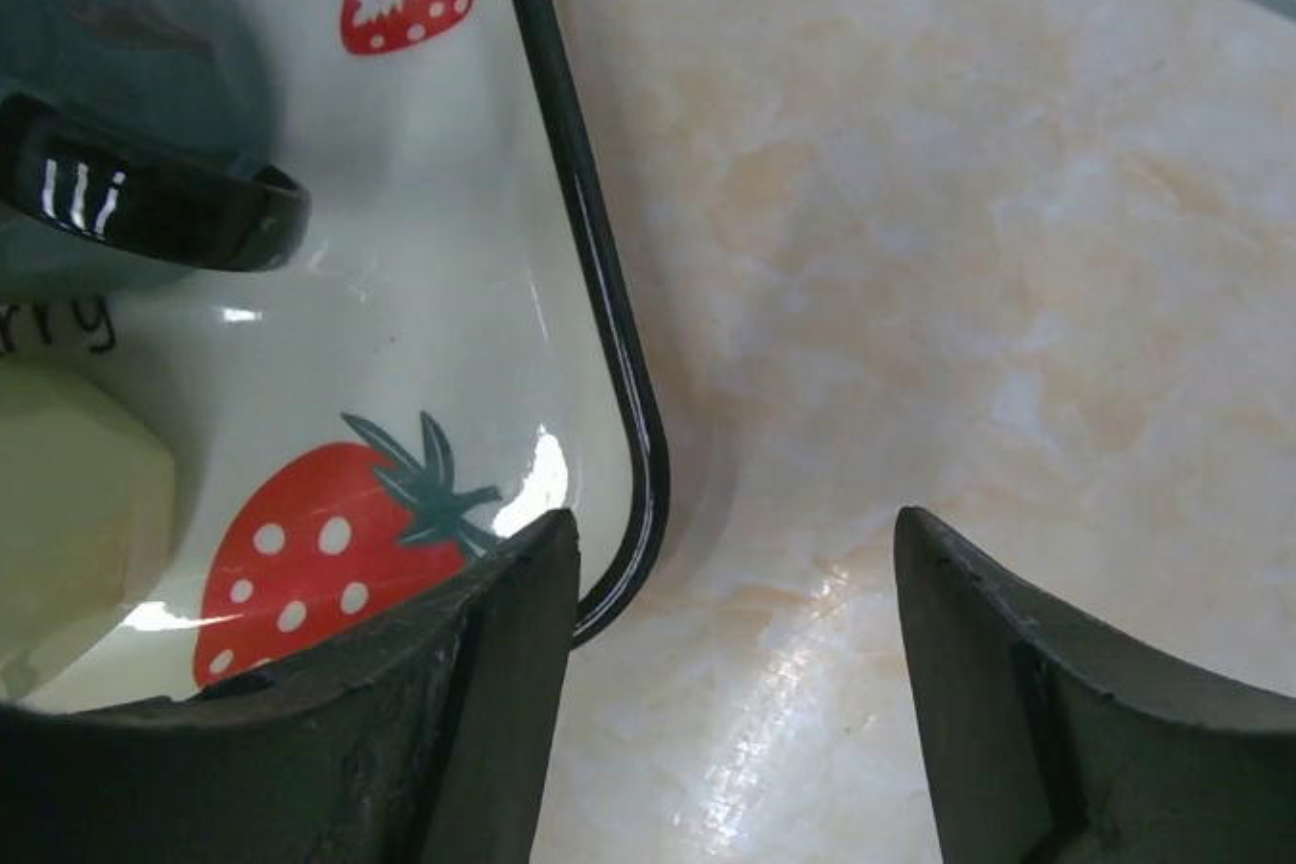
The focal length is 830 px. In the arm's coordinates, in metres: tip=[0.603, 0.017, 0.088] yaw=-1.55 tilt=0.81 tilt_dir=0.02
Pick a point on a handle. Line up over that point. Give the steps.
Handle: at (196, 217)
Going straight down, the gripper lands at: (741, 481)
Error right in the picture ~ -0.080 m
Error up in the picture ~ 0.051 m
Picture right, in the arm's axes = (cos(yaw), sin(yaw)) = (cos(-1.55), sin(-1.55)) = (0.021, -1.000)
Picture up, in the arm's axes = (-sin(yaw), cos(yaw)) = (1.000, 0.021)
Move = error right * picture right + error up * picture up = -0.080 * (0.021, -1.000) + 0.051 * (1.000, 0.021) = (0.049, 0.081) m
Goal = tip + move = (0.603, 0.017) + (0.049, 0.081) = (0.652, 0.098) m
Distance to move = sqrt(0.049**2 + 0.081**2) = 0.095 m
Lined up before moving (within 0.02 m)? 0.095 >= 0.02, so no
